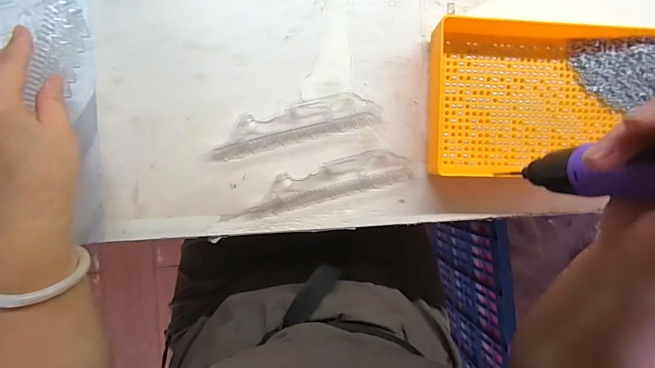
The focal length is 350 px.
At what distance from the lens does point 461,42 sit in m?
0.352

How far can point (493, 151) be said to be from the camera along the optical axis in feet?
1.169

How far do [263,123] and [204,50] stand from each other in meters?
0.089

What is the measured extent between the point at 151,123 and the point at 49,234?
5.12 inches

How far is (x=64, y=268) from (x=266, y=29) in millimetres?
274

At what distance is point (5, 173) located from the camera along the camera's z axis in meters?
0.248

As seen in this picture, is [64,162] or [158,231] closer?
[64,162]

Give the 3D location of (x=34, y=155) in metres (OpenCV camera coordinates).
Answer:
(-0.212, -0.020, 0.254)

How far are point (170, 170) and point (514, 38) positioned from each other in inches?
14.61

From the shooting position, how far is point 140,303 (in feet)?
3.365

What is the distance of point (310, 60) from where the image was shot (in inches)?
13.80

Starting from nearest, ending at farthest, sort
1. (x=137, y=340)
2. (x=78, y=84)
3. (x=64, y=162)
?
1. (x=64, y=162)
2. (x=78, y=84)
3. (x=137, y=340)

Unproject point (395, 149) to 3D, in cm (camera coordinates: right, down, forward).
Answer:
(6.9, -3.6, 35.7)

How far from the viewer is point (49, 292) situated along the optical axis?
10.50 inches

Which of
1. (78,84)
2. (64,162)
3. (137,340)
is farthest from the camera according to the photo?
(137,340)

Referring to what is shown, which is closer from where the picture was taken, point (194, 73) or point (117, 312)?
point (194, 73)

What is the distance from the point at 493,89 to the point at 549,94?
0.059 m

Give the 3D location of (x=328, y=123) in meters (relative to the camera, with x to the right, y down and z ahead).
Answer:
(0.001, -0.060, 0.350)

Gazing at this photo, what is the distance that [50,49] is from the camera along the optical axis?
31.2 centimetres

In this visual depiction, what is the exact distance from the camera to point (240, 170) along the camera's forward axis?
0.348 m

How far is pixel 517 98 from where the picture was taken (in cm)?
35.6

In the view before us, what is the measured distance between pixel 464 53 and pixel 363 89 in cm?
10.6

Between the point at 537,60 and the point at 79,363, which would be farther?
the point at 537,60
